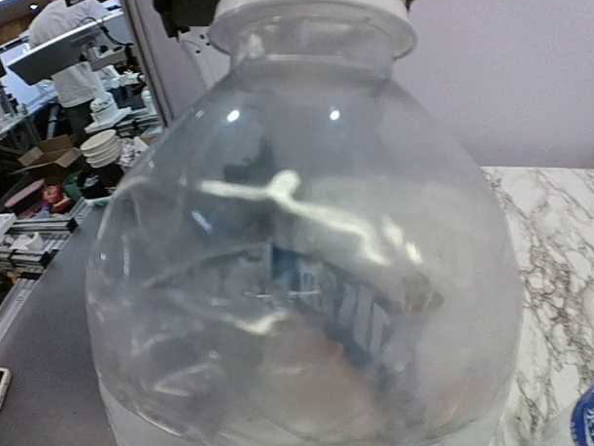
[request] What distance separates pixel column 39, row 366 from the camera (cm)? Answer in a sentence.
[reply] Pixel column 39, row 366 lies at roughly 37.8 centimeters from the camera.
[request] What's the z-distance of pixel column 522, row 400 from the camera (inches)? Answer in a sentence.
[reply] The range from the camera to pixel column 522, row 400 is 10.7 inches.
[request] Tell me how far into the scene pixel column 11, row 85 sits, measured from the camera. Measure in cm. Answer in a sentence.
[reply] Looking through the camera, pixel column 11, row 85 is about 212.6 centimeters away.
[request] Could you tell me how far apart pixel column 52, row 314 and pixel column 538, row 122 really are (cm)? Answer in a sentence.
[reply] In the real scene, pixel column 52, row 314 and pixel column 538, row 122 are separated by 100.5 centimeters, point to point.
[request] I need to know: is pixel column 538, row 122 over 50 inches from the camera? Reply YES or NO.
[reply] NO
